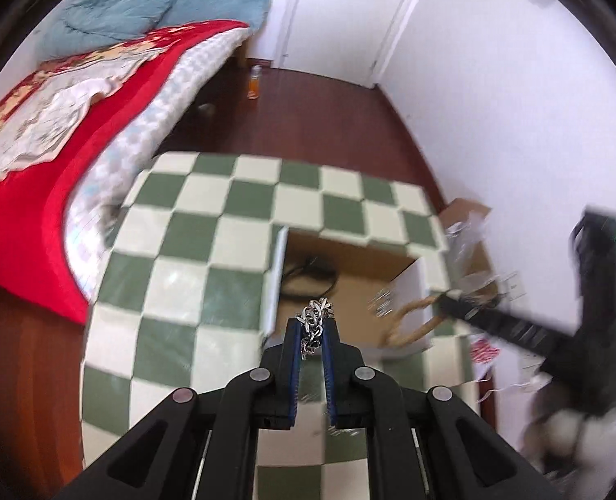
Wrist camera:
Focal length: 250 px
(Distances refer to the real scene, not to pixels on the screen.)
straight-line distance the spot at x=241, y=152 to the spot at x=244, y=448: 120.0 cm
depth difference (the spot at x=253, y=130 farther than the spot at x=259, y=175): 79.2 cm
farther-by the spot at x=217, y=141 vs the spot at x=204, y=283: 80.2 cm
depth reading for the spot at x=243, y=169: 40.9 cm
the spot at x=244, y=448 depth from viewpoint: 4.2 cm
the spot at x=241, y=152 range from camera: 109.0 cm
